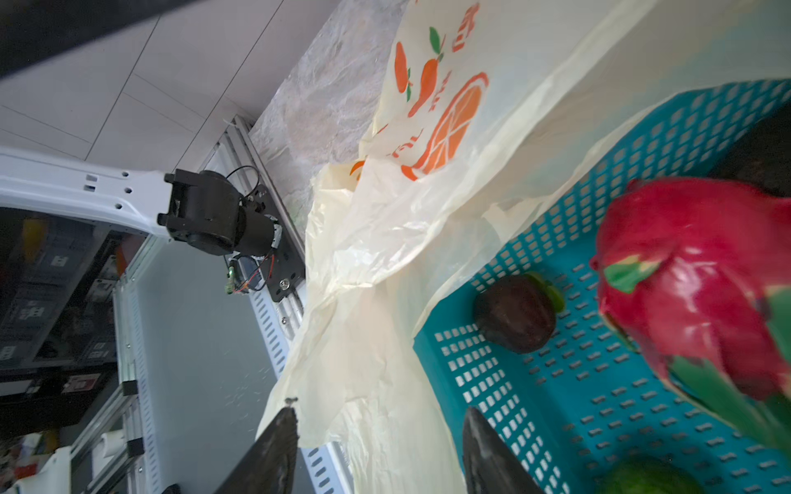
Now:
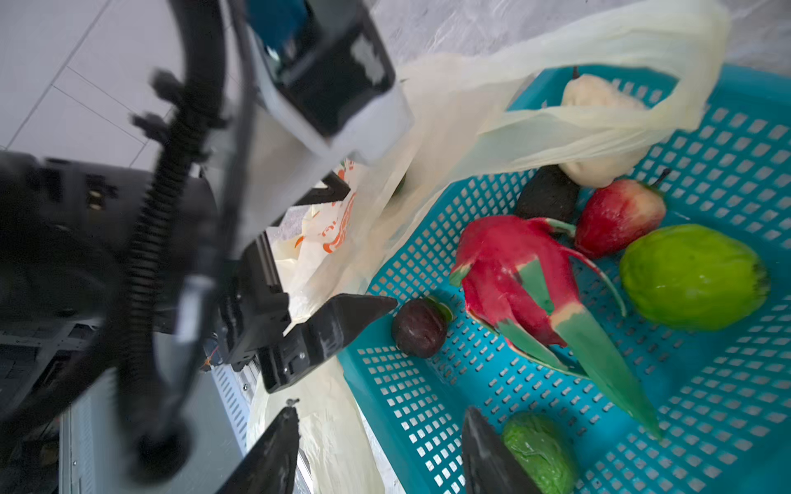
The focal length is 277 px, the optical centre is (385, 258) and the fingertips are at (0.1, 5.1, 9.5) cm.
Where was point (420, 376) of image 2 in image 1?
[500, 369]
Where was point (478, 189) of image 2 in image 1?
[678, 127]
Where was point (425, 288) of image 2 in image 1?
[528, 261]
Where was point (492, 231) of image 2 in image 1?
[708, 209]
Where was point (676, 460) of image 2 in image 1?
out of view
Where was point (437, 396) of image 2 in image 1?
[519, 398]
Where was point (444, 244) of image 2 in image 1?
[581, 207]
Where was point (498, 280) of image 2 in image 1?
[706, 298]
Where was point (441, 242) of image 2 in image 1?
[579, 204]
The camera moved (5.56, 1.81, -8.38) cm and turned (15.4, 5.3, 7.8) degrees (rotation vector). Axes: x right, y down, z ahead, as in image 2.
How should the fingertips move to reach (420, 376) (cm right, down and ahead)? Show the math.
Match in image 1: (500, 369)
Lens distortion: small
Without the rotation = (500, 369) rotated by (-15.4, -5.3, -7.8) degrees = (506, 443)
Parallax in x = 506 - 420 = 86 px
Pixels from centre = 506 - 385 = 121 px
Depth = (focal length × move right - pixels from centre × move ahead) / parallax = (277 × 5.56 - 121 × (-8.38)) / 86 = (1540.12 - (-1013.98)) / 86 = 2554.1 / 86 = 29.7 cm
Right of the camera ≈ 3.8 cm
Down from the camera ≈ 11.8 cm
Offset = (right, down, depth) - fingertips = (3.8, 11.8, 29.7) - (0.1, 5.1, 9.5) = (3.7, 6.7, 20.2) cm
Between the fingers? no
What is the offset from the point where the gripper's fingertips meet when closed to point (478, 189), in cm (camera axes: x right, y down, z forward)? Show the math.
Match in image 1: (678, 127)
Lens distortion: small
Without the rotation = (678, 127) rotated by (-15.4, -5.3, -7.8) degrees = (594, 186)
Parallax in x = 594 - 478 = 116 px
Pixels from centre = 594 - 385 = 209 px
Depth = (focal length × move right - pixels from centre × move ahead) / parallax = (277 × 5.56 - 209 × (-8.38)) / 116 = (1540.12 - (-1751.42)) / 116 = 3291.54 / 116 = 28.4 cm
Right of the camera ≈ 9.6 cm
Down from the camera ≈ -6.5 cm
Offset = (right, down, depth) - fingertips = (9.6, -6.5, 28.4) - (0.1, 5.1, 9.5) = (9.5, -11.6, 18.9) cm
Between the fingers? no
